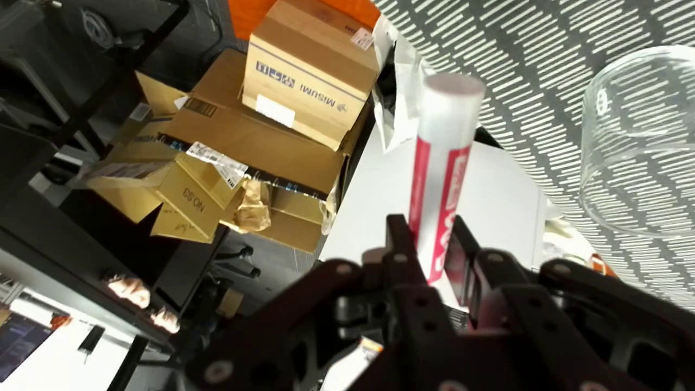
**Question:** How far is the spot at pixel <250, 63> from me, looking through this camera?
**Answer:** 91.7 centimeters

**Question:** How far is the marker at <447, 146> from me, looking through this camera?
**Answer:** 11.7 centimeters

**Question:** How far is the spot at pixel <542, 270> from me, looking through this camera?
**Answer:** 12.1 centimeters

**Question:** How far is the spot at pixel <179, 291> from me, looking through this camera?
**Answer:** 158.8 centimeters

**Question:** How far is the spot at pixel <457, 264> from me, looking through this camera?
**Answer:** 14.0 centimeters

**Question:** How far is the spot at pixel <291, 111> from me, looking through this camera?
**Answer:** 100.7 centimeters

